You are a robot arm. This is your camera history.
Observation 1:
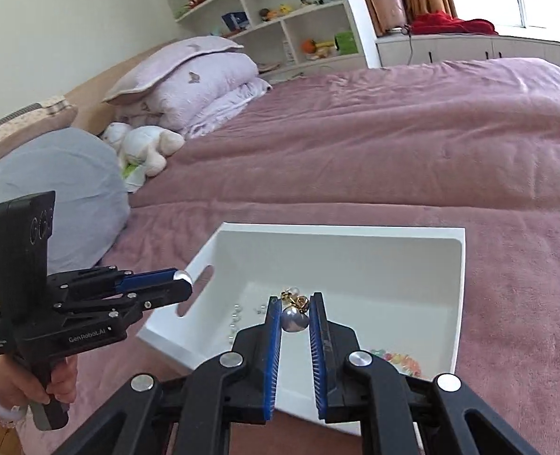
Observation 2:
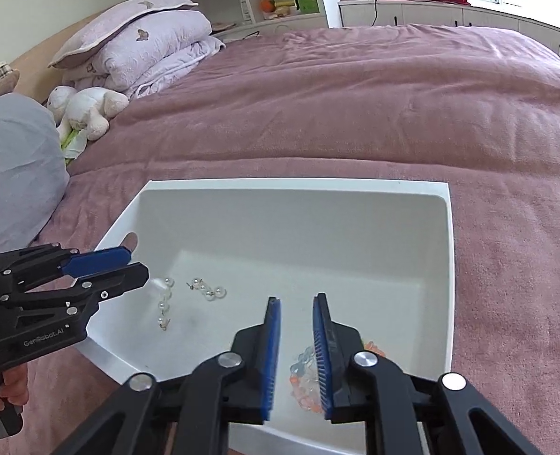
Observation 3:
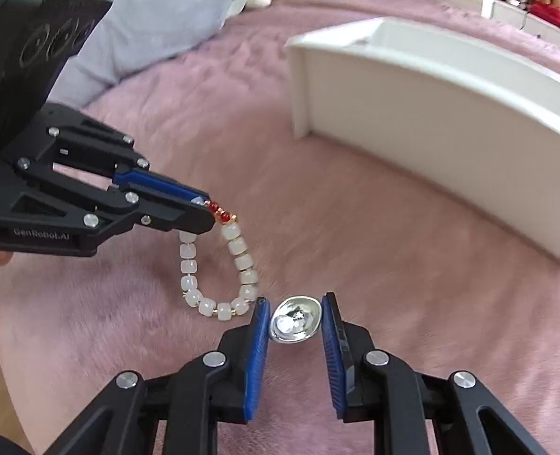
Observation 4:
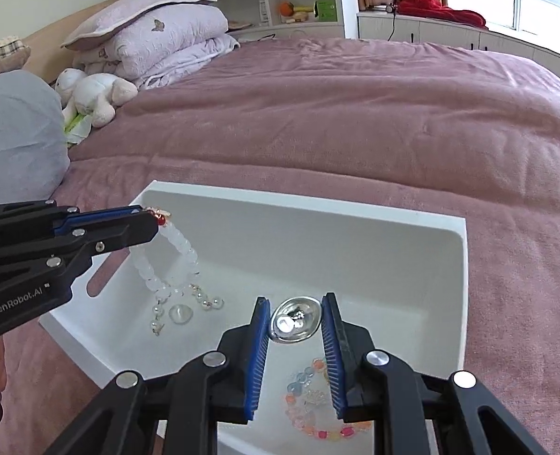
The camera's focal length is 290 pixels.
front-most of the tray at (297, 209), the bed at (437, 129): The tray.
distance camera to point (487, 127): 349 millimetres.
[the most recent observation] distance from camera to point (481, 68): 605 millimetres.
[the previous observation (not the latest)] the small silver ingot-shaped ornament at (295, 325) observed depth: 115 millimetres.
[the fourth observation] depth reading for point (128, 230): 142 millimetres.
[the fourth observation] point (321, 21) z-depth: 1123 millimetres.
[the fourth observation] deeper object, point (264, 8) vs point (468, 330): Point (264, 8).
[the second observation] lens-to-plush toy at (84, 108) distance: 763 millimetres.
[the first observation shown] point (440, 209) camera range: 364 millimetres.
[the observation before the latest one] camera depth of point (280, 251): 186 millimetres.
